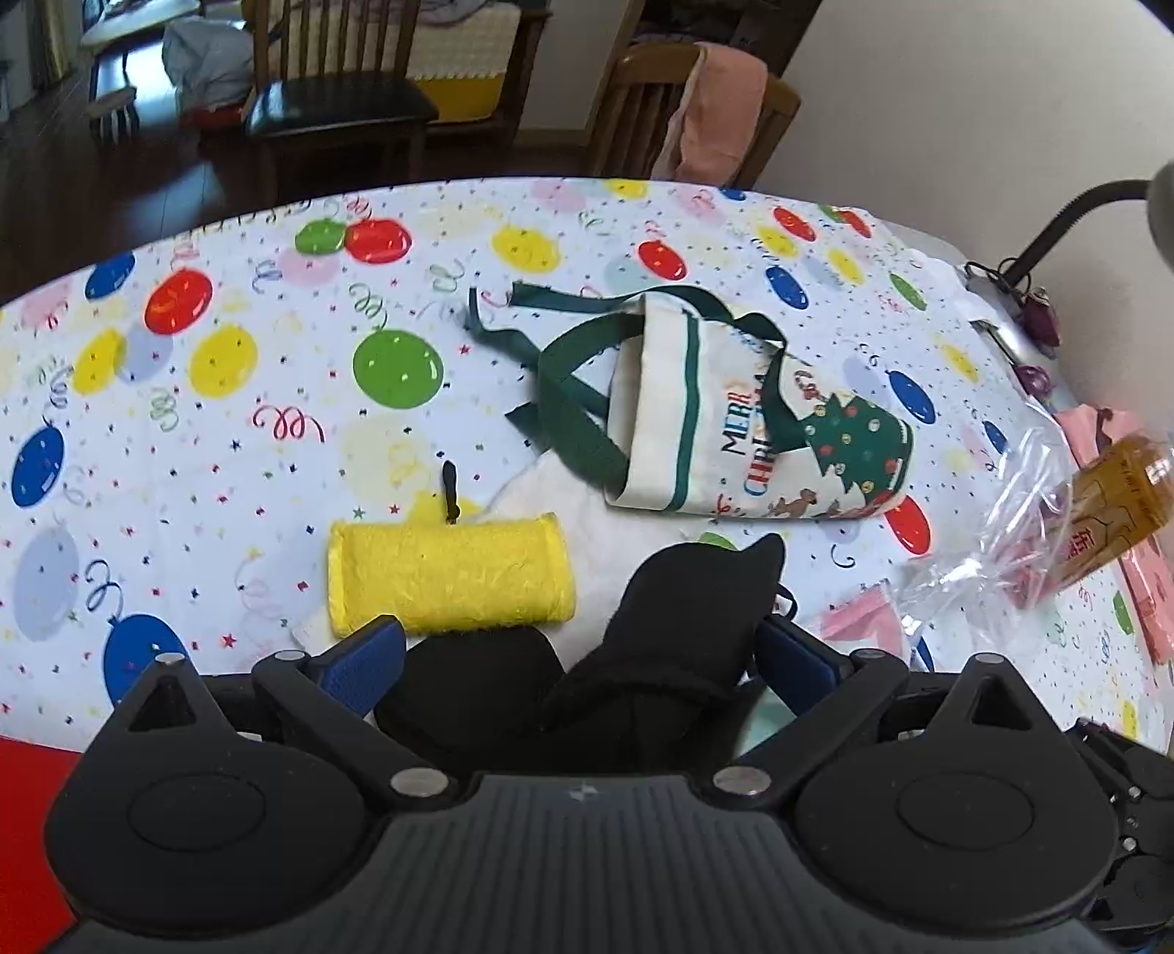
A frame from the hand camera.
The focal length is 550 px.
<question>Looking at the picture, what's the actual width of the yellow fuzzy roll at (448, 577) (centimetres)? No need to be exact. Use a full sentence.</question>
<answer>The yellow fuzzy roll at (448, 577) is approximately 4 cm in width.</answer>
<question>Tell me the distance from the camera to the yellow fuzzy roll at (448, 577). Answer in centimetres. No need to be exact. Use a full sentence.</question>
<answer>Looking through the camera, the yellow fuzzy roll at (448, 577) is about 18 cm away.</answer>
